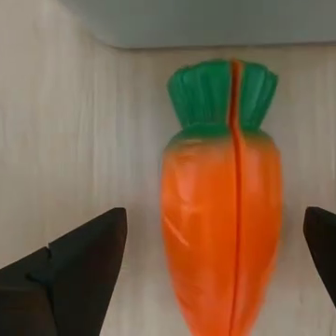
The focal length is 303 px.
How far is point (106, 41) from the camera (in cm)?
10.6
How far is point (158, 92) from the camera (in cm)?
11.6
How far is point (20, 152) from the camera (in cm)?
11.7
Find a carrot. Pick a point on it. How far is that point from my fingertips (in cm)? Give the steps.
Where the fingertips would meet: pixel (219, 223), depth ≈ 11.0 cm
Carrot: pixel (222, 232), depth ≈ 8.5 cm
Ahead = object depth - fingertip depth = 8.5 - 11.0 = -2.5 cm
Right of the fingertips ≈ -0.1 cm
Down from the fingertips ≈ -0.1 cm
Distance = √(ahead² + right² + down²) = √((-2.5)² + (-0.1)² + (-0.1)²) = 2.5 cm
